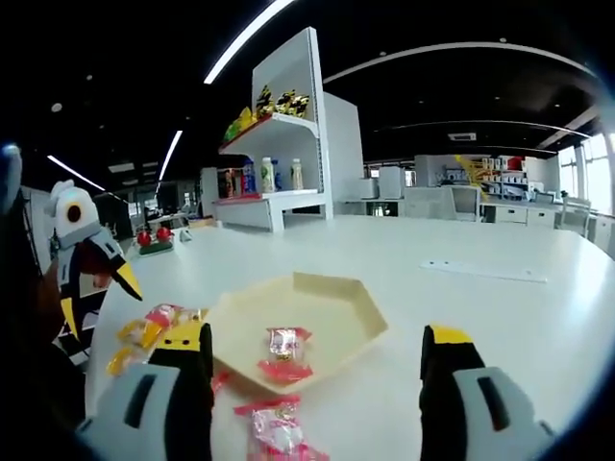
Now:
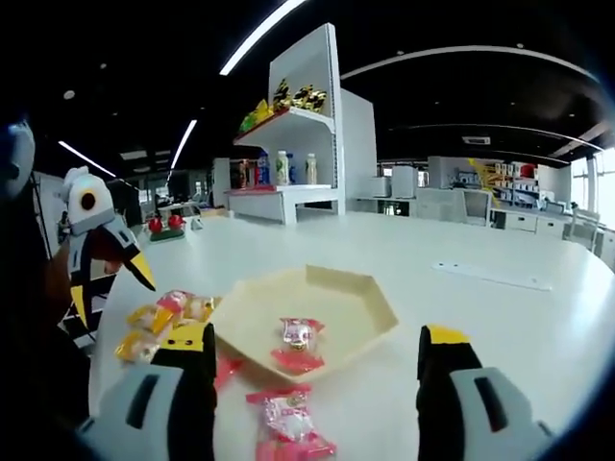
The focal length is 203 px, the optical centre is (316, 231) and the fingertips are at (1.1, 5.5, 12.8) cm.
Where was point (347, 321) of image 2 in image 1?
[335, 327]
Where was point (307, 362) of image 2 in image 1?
[295, 372]
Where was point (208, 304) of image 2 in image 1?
[195, 317]
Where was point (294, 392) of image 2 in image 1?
[282, 403]
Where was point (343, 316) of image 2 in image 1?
[332, 322]
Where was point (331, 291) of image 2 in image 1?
[318, 298]
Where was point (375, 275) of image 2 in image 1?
[363, 279]
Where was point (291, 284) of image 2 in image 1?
[279, 293]
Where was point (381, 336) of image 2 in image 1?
[372, 341]
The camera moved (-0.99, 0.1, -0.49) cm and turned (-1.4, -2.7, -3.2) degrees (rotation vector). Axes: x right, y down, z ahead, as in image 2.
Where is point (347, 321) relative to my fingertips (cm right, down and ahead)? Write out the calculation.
Same point in image 1: (335, 327)
Lens distortion: small
With the camera's turn undone = (335, 327) rotated by (1.4, 2.7, 3.2) degrees = (339, 323)
Parallax in x = 339 - 347 = -8 px, too small to triangulate
Depth by eye ≈ 21.7 cm
Right of the camera ≈ 3.6 cm
Down from the camera ≈ 10.4 cm
Offset = (right, down, depth) - fingertips = (3.6, 10.4, 21.7) - (1.1, 5.5, 12.8) = (2.5, 4.9, 8.9) cm
Would closing now pinch that exact spot? no
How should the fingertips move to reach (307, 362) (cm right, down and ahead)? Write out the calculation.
Same point in image 1: (295, 372)
Lens distortion: too large to triangulate
Depth by eye ≈ 14.4 cm
Right of the camera ≈ -0.7 cm
Down from the camera ≈ 11.0 cm
Offset = (right, down, depth) - fingertips = (-0.7, 11.0, 14.4) - (1.1, 5.5, 12.8) = (-1.8, 5.5, 1.6) cm
Would closing now pinch that exact spot? no
